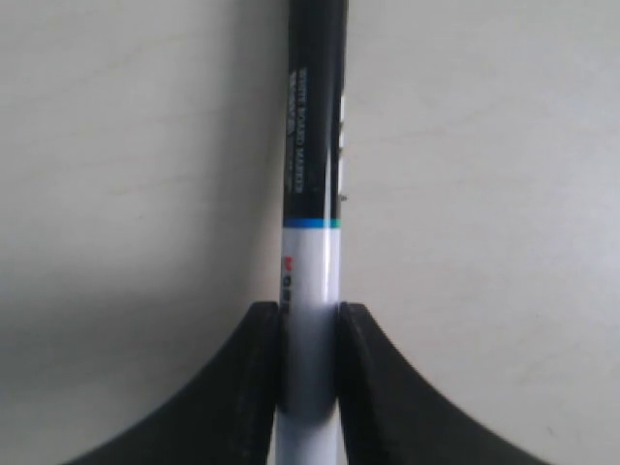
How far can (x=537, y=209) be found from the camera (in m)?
0.14

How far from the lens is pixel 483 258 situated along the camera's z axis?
14.3 cm

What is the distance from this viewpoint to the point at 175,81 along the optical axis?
12.8cm

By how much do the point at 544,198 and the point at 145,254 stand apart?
0.385 ft

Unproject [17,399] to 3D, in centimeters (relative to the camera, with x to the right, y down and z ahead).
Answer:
(-7.8, 5.1, 13.0)

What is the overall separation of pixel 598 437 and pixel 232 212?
0.447 ft

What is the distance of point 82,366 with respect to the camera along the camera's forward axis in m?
0.13

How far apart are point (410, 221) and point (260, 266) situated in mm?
46

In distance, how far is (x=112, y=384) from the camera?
0.13 meters

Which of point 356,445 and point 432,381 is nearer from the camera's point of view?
point 356,445

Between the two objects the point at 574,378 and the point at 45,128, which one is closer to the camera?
the point at 45,128

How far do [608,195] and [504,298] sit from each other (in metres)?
0.04

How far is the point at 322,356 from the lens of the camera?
105 millimetres

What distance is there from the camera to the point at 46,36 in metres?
0.12

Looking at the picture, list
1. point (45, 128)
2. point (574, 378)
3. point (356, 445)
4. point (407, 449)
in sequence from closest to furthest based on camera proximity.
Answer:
point (407, 449), point (356, 445), point (45, 128), point (574, 378)

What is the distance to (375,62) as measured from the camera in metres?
0.14

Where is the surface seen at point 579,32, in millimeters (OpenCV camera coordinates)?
(80, -53, 142)

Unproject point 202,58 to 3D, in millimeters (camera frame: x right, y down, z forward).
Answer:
(-28, -41, 129)

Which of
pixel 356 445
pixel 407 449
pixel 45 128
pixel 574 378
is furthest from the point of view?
pixel 574 378

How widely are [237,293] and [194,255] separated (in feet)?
0.05

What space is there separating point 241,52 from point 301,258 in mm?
61

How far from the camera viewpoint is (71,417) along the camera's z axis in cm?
13.2

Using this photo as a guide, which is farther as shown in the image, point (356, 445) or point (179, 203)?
point (179, 203)
